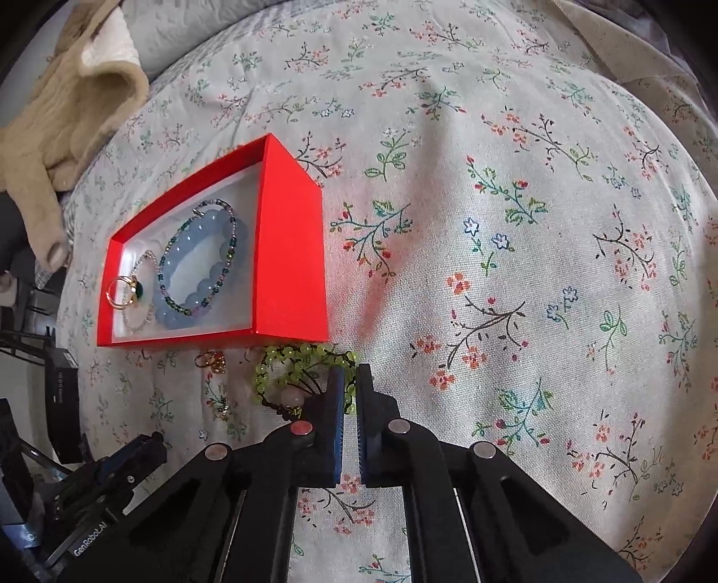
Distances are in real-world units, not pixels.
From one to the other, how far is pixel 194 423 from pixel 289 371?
0.100 m

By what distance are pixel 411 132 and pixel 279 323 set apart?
0.478 ft

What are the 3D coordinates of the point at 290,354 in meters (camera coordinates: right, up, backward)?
(-0.033, -0.027, -0.143)

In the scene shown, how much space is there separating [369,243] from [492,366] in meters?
0.090

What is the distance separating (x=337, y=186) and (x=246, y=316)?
100mm

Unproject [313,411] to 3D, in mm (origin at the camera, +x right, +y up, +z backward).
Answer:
(-13, -38, -92)

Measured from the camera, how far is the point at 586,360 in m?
0.100

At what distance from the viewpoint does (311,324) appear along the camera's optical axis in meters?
0.127

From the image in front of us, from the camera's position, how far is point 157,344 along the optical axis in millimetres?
113

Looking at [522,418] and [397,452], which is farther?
[522,418]

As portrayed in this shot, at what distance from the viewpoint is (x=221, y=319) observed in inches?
4.55

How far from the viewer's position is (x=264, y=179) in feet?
0.331

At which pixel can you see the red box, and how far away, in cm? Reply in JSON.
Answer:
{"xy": [292, 251], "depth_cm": 11.8}

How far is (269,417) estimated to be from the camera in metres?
0.142

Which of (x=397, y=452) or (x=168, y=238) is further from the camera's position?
(x=168, y=238)

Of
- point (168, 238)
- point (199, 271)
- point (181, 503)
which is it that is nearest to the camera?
point (181, 503)

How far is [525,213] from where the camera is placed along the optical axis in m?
0.123

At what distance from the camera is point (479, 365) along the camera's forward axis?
118mm

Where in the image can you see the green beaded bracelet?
(291,374)
